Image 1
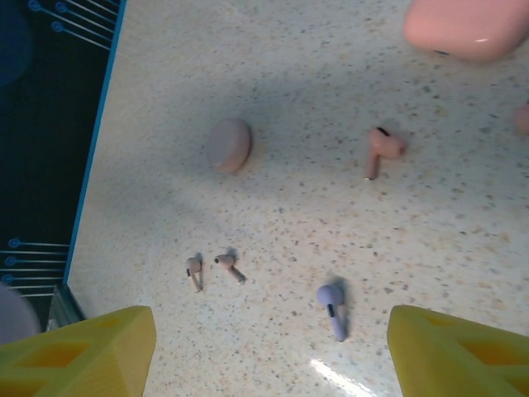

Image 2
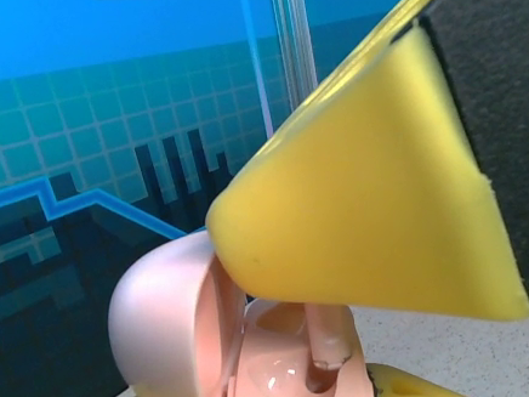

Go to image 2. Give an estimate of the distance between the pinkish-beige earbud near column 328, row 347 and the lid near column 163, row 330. 2.7 cm
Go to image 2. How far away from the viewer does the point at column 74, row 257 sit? 57.4 cm
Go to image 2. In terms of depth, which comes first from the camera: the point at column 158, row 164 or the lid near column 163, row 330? The lid near column 163, row 330
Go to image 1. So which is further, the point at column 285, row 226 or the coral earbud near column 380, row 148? The point at column 285, row 226
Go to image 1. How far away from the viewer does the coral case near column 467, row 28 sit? 15.0 cm
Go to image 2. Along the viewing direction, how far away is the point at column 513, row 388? 47.8 cm
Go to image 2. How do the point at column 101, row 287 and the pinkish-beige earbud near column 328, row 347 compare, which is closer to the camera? The pinkish-beige earbud near column 328, row 347
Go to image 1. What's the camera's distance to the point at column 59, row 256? 69.1 cm
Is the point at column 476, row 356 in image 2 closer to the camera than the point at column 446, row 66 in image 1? No
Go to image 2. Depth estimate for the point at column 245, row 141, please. 75.7 cm
